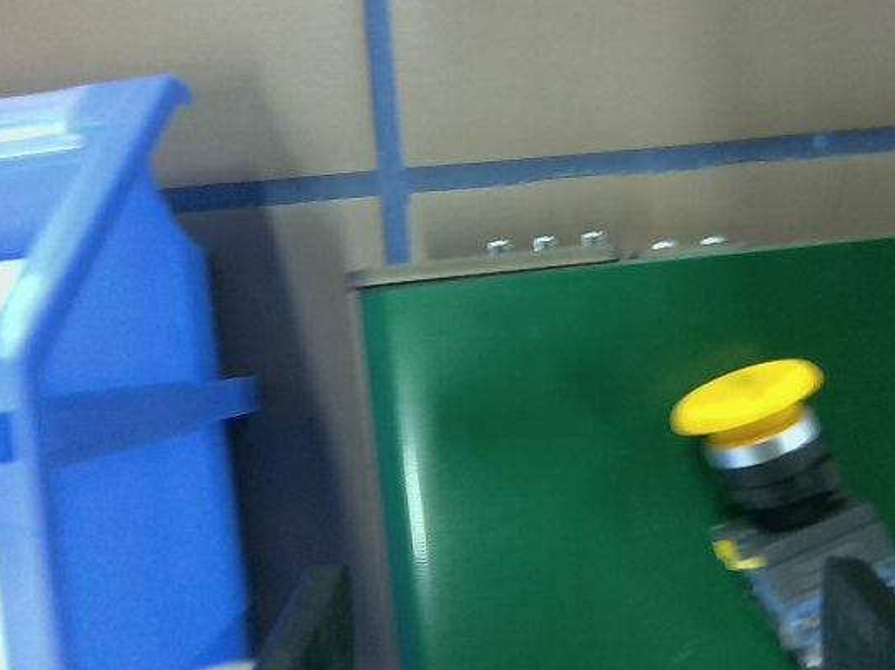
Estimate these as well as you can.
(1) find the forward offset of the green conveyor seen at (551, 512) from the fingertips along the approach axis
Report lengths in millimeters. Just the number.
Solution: 59
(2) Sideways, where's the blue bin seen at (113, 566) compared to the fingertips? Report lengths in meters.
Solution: left: 0.110
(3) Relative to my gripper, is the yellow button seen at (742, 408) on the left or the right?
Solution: right
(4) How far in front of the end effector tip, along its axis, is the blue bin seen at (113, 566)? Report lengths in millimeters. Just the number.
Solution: 22
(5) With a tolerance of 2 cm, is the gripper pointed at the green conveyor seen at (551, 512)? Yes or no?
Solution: yes
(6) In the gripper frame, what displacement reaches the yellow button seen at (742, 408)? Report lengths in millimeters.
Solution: right: 49, up: 22, forward: 58
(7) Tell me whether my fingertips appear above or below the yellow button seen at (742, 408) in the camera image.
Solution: below
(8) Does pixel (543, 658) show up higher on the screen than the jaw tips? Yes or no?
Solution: no
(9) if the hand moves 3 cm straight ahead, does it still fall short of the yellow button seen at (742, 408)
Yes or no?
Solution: yes
